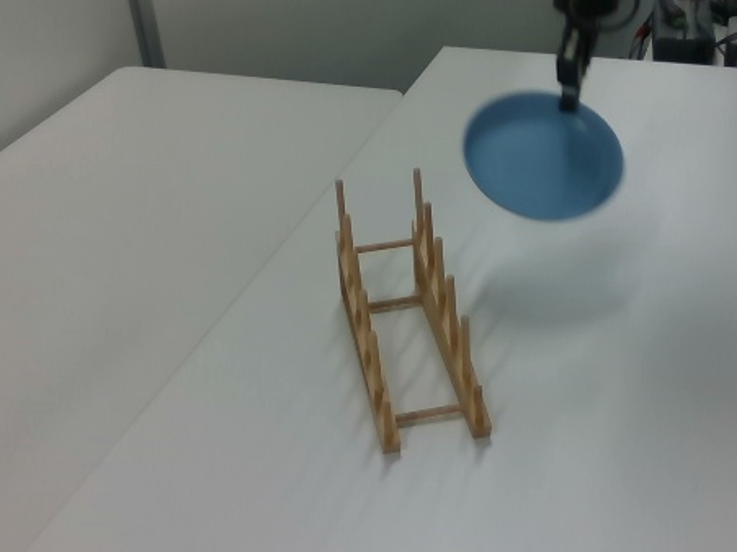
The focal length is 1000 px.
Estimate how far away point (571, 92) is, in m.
1.22
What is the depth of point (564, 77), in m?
1.19
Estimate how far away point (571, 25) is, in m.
1.15
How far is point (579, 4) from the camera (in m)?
1.13
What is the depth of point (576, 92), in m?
1.23
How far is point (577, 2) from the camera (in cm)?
113.1
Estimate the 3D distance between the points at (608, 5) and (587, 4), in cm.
2.7
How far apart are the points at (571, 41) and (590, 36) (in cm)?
3.1
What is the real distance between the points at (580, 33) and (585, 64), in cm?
5.2
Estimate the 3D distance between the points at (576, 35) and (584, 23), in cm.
1.6
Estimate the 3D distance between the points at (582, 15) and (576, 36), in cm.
2.6
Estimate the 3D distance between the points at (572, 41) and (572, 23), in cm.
2.0
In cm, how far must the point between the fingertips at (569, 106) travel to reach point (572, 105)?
2.0
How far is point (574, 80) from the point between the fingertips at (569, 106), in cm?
6.1
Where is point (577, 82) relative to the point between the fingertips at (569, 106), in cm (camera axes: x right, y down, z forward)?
-0.2, -1.6, -6.2
